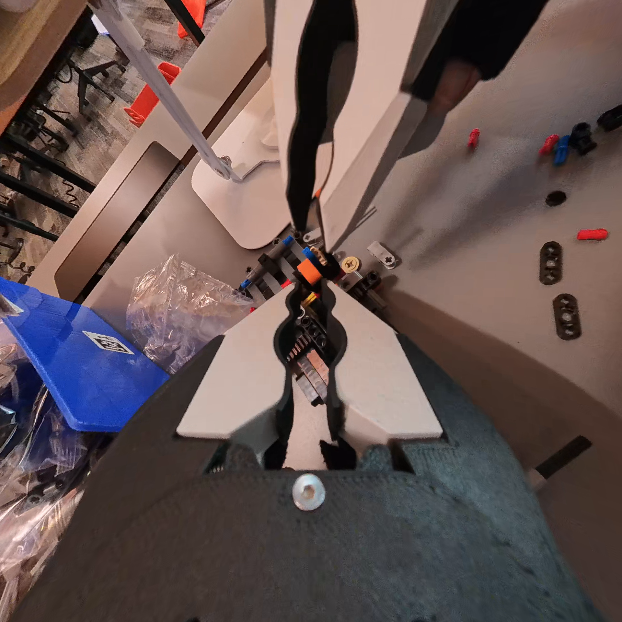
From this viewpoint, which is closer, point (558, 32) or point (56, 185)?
point (558, 32)

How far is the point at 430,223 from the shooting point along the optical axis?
0.17 meters

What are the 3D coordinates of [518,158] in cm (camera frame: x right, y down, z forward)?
(12.9, -9.5, 16.2)

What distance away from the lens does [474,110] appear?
0.18 metres

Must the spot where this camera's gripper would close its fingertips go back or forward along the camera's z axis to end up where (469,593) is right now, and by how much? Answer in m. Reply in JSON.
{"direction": "back", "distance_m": 0.113}

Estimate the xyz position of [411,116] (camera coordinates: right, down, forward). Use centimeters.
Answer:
(3.1, -6.0, 8.0)

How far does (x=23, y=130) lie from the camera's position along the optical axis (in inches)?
118.53

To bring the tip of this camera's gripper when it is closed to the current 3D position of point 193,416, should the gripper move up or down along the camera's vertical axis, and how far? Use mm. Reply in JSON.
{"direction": "down", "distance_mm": 43}

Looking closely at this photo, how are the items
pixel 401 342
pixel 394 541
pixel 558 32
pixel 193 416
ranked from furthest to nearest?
pixel 558 32 > pixel 401 342 > pixel 193 416 > pixel 394 541

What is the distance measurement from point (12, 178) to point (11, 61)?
6.269 feet

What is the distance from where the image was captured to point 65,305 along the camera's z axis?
283 millimetres

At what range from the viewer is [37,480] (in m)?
0.14

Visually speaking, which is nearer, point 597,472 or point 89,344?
point 597,472

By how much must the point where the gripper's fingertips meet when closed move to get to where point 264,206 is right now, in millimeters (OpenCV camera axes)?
(-43, -81, 89)

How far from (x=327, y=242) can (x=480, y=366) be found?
0.352ft

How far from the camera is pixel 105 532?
0.155 feet

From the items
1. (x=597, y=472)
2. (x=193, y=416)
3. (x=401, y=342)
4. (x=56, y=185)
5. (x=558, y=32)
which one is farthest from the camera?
(x=56, y=185)

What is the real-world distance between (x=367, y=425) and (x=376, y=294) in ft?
0.38

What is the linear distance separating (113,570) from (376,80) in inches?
4.89

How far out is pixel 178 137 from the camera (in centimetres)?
34.8

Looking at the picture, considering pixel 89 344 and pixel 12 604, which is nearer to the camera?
pixel 12 604

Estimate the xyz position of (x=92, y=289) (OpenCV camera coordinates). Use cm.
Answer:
(-29.6, -2.9, 35.4)

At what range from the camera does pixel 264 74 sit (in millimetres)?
301

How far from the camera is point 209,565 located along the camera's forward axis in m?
0.04

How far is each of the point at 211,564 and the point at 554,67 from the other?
288 millimetres

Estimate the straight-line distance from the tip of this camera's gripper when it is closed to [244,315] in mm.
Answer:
89

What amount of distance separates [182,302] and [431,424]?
242mm
